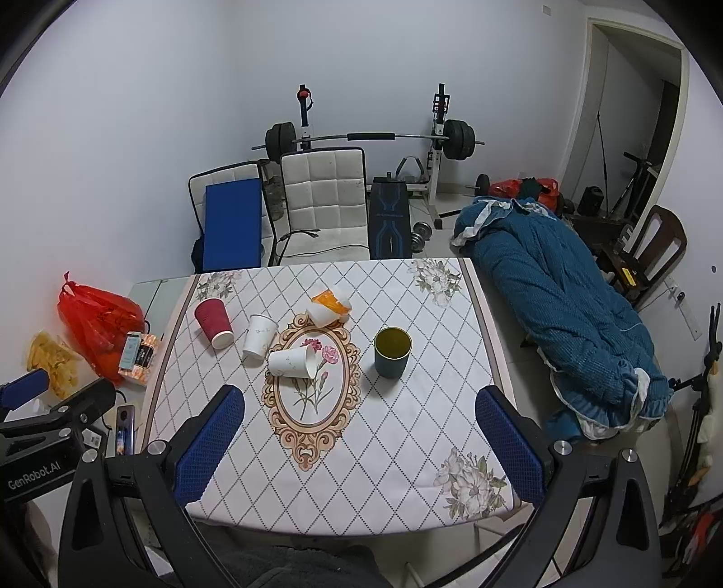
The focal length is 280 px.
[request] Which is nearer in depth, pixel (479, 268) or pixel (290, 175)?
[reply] pixel (290, 175)
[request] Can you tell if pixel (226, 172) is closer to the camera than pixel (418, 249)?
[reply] yes
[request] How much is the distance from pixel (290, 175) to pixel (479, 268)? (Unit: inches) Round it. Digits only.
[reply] 48
